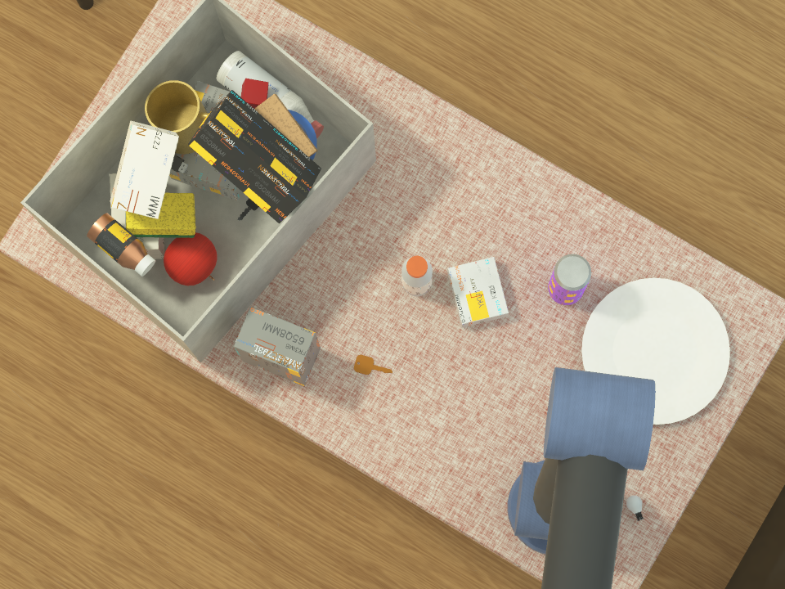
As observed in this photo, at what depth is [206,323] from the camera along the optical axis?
275.5cm

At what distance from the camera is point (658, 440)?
114.03 inches

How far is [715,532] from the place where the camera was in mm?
3507

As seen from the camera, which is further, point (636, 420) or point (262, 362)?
point (262, 362)

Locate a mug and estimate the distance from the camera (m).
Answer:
[176, 111], 2.906 m

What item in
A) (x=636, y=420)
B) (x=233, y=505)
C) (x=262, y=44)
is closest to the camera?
(x=636, y=420)

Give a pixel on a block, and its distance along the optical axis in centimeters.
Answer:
(254, 92), 282.4 centimeters

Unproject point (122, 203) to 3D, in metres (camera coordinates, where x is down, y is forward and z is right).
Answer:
(-0.125, 2.719, -0.371)

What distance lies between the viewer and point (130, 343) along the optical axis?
140.83 inches

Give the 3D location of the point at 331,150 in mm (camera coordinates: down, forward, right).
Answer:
(-216, 2973, -91)

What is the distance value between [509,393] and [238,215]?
1.579 feet

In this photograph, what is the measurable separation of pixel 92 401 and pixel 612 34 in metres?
1.163

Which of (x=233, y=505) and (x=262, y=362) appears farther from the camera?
(x=233, y=505)

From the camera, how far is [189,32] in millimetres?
2828

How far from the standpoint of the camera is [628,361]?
9.555 feet

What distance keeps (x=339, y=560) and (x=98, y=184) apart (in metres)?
0.902

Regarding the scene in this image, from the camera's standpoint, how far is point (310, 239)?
2953 mm

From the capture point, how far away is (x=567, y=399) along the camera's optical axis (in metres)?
2.215

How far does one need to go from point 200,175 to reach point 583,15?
105.9 cm
